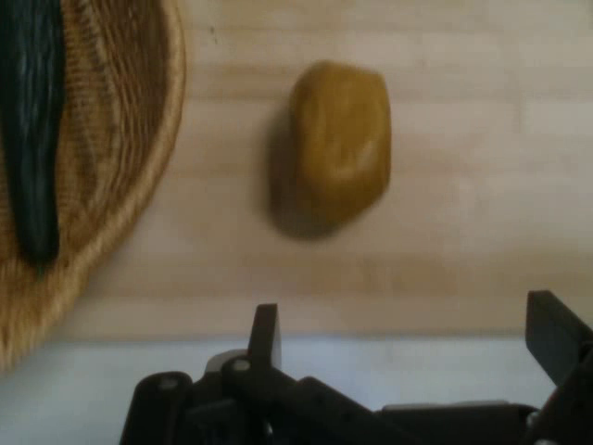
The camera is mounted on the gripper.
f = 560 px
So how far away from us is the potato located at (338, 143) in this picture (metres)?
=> 0.291 metres
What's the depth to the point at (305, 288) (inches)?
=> 12.6 inches
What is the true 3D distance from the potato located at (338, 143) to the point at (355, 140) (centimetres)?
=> 0.9 centimetres
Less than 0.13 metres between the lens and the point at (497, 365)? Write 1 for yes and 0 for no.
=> 0
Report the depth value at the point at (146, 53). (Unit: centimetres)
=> 31.0 centimetres
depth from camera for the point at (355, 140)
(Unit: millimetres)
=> 291 millimetres
